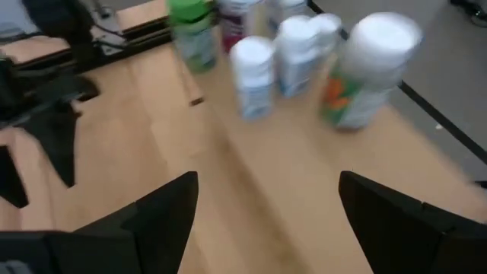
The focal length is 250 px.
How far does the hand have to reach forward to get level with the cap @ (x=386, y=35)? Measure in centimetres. 12.3cm
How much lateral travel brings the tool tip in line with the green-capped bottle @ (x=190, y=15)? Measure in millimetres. left by 71mm
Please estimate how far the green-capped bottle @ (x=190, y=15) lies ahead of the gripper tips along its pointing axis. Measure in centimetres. 20.8cm
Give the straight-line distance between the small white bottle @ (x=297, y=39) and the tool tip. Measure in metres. 0.194m
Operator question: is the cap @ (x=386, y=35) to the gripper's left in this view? no
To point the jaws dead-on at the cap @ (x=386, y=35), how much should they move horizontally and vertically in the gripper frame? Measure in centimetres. right by 10.6cm and up by 6.4cm
